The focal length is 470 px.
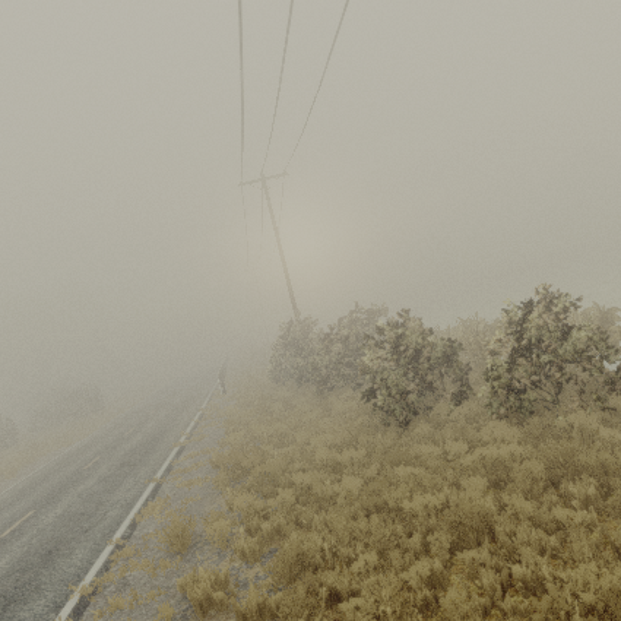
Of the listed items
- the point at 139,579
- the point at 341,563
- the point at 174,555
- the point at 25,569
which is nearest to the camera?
the point at 341,563

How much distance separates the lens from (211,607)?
6.58 meters

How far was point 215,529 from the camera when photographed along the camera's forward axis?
9.10 metres

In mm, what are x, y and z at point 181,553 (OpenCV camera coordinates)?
(-2378, 4481, 8640)

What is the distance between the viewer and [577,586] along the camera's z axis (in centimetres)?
447

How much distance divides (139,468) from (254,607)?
1102cm

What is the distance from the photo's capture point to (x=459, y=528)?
20.9 ft

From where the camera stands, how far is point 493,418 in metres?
9.92

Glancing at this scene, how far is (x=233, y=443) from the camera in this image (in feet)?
48.5

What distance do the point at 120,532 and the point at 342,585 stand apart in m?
6.39

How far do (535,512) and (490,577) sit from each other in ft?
4.92

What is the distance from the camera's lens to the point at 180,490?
12580 mm

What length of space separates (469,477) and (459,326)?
462 inches

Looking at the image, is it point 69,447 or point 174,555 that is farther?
point 69,447

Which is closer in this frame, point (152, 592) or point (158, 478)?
point (152, 592)

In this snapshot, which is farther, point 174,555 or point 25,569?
point 25,569

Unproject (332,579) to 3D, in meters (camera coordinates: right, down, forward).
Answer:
(0.28, 3.52, 6.14)

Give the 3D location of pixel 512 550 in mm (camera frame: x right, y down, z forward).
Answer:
(2521, 3010, 5911)

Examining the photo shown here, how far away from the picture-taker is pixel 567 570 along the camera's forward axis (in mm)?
5063

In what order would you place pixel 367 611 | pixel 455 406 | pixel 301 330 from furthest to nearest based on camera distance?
pixel 301 330 → pixel 455 406 → pixel 367 611
